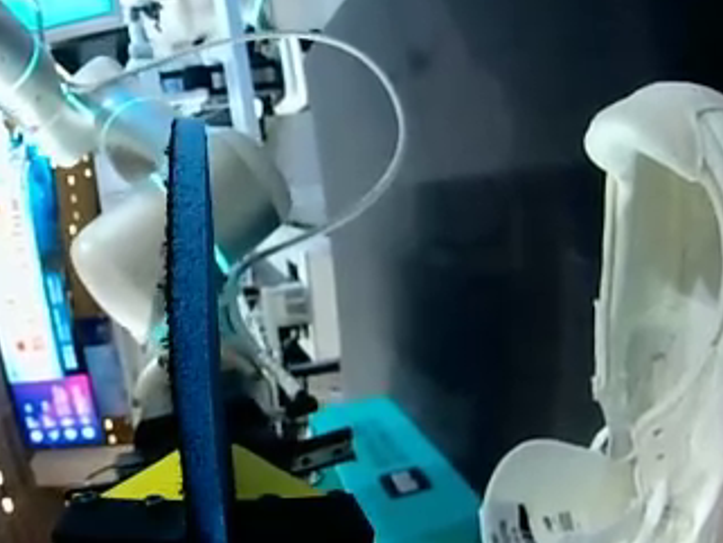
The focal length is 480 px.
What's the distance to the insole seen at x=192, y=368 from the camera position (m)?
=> 0.07 metres.
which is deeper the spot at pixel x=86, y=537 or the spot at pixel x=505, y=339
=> The spot at pixel x=505, y=339.
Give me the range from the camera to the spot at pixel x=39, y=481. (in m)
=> 5.35 metres.
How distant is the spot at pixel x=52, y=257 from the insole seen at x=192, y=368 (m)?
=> 6.37 metres.
